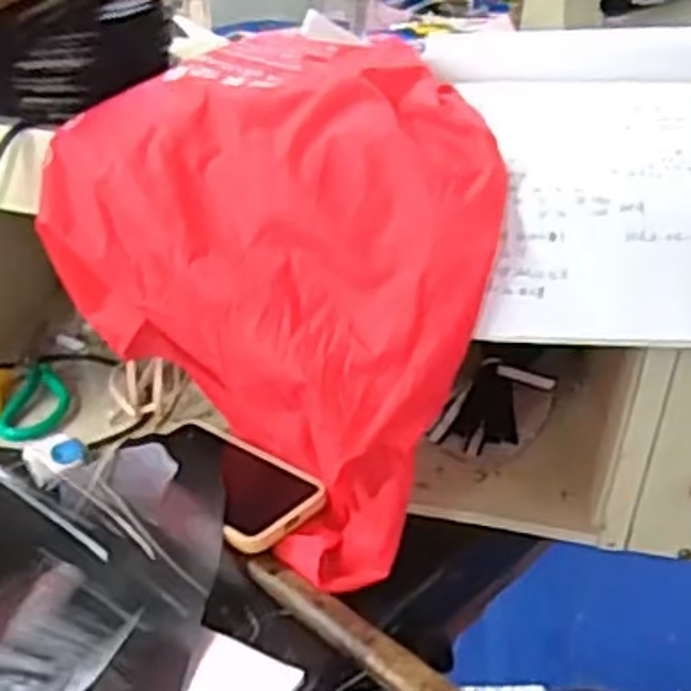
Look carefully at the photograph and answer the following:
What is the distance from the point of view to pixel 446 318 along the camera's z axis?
62.4 centimetres

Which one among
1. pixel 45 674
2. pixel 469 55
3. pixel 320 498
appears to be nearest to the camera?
pixel 45 674

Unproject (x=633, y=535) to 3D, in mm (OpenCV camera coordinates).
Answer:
(215, 142, 747)

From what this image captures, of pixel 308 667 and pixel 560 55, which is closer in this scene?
pixel 308 667

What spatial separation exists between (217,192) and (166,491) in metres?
0.227

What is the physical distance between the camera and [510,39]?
31.14 inches

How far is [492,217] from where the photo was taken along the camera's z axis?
61.6 cm

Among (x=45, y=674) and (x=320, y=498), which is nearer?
(x=45, y=674)

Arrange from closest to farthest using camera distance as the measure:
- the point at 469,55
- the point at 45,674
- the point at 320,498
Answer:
the point at 45,674, the point at 320,498, the point at 469,55

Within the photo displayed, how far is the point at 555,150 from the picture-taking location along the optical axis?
68.8 cm

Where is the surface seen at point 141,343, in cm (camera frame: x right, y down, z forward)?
(-14.5, -0.1, 70.1)

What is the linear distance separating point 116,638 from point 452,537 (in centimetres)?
25.4

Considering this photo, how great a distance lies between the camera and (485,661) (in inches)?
32.90

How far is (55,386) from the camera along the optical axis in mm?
857

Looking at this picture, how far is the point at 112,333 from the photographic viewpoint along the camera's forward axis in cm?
69.8

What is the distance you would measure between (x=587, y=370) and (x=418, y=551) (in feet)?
1.052

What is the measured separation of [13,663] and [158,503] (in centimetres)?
16.3

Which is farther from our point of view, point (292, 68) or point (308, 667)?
point (292, 68)

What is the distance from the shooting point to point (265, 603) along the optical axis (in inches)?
26.31

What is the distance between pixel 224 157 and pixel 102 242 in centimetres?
9.8

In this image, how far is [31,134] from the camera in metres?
0.669

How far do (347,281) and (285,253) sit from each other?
4.5 centimetres

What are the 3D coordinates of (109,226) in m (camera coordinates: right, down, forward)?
(-0.154, -0.077, 0.645)
